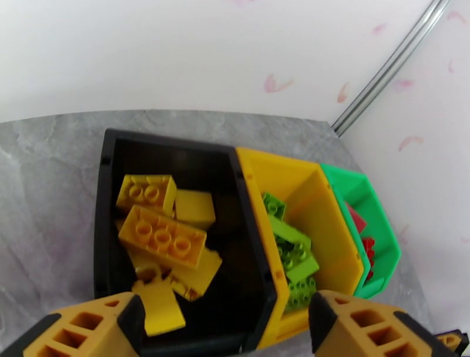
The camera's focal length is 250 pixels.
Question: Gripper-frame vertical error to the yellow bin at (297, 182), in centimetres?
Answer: 4.9 cm down

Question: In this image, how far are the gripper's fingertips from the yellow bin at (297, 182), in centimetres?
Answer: 22.5 cm

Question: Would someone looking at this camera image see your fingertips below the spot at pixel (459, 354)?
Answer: No

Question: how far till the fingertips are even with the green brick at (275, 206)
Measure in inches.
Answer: 7.3 in

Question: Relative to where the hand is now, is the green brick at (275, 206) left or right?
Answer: Right

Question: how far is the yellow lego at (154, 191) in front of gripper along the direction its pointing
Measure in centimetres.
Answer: 12.0 cm

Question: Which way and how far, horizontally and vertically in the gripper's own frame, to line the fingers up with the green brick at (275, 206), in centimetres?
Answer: 5.4 cm to the right; 7.1 cm down

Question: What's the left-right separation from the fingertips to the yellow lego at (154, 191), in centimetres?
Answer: 6.4 cm to the left

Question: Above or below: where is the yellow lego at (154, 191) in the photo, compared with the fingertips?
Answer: Above

